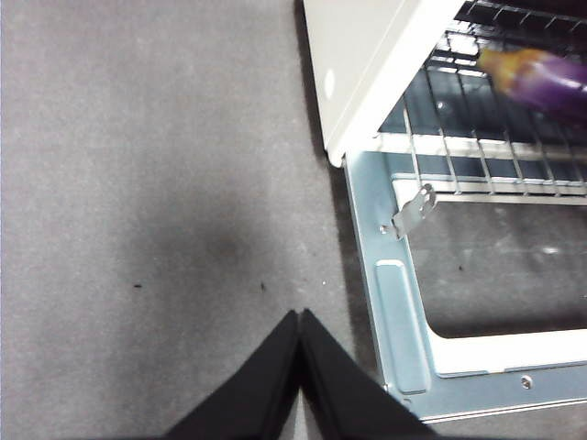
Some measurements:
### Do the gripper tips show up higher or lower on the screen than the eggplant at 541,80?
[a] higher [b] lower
b

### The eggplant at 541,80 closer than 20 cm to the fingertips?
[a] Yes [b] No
b

